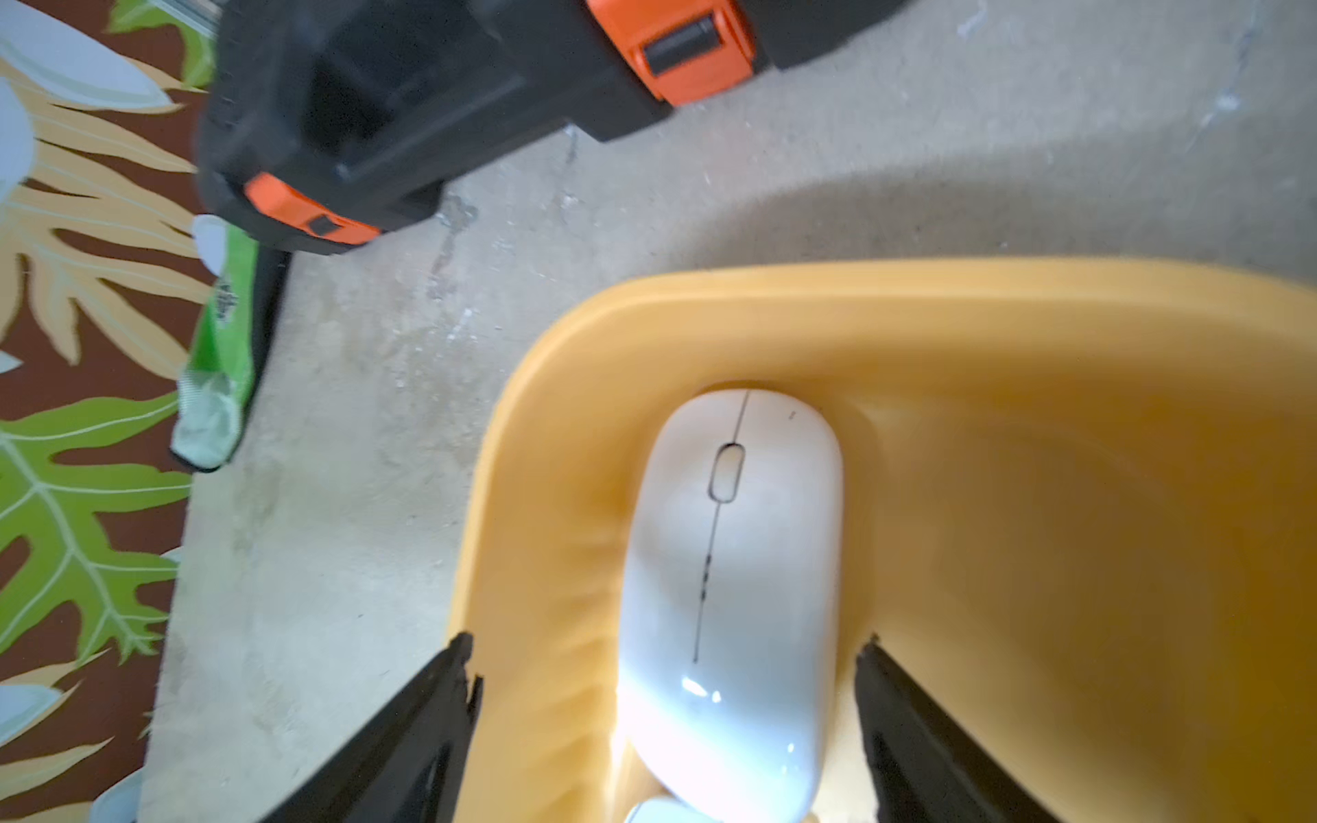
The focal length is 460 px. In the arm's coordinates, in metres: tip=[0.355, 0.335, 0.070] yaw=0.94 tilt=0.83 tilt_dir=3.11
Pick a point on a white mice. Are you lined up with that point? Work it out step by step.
White mice: pixel (734, 553)
Where the gripper would land if lowered straight down: (706, 646)
Offset right in the image ≈ 0.007 m
Offset up in the image ≈ 0.021 m
Image right, in the arm's axes = (cos(yaw), sin(yaw)) = (cos(0.94), sin(0.94)) = (0.590, 0.808)
Image up, in the arm's axes = (-sin(yaw), cos(yaw)) = (-0.808, 0.590)
Move = offset right · image right + offset up · image up = 0.007 · (0.590, 0.808) + 0.021 · (-0.808, 0.590) = (-0.013, 0.018) m
New position = tip + move = (0.355, 0.335) + (-0.013, 0.018) = (0.342, 0.353) m
Distance to move = √((-0.013)² + 0.018²) = 0.022 m
Lined up (within 0.02 m)? 0.022 ≥ 0.02, so no
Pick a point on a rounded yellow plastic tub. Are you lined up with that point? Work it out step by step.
Rounded yellow plastic tub: pixel (1099, 527)
Where the gripper would land if lowered straight down: (706, 646)
Offset right in the image ≈ 0.082 m
Offset up in the image ≈ 0.028 m
Image right, in the arm's axes = (cos(yaw), sin(yaw)) = (cos(0.94), sin(0.94)) = (0.590, 0.808)
Image up, in the arm's axes = (-sin(yaw), cos(yaw)) = (-0.808, 0.590)
Move = offset right · image right + offset up · image up = 0.082 · (0.590, 0.808) + 0.028 · (-0.808, 0.590) = (0.026, 0.083) m
New position = tip + move = (0.355, 0.335) + (0.026, 0.083) = (0.381, 0.418) m
Distance to move = √(0.026² + 0.083²) = 0.087 m
Lined up (within 0.02 m)? 0.087 ≥ 0.02, so no
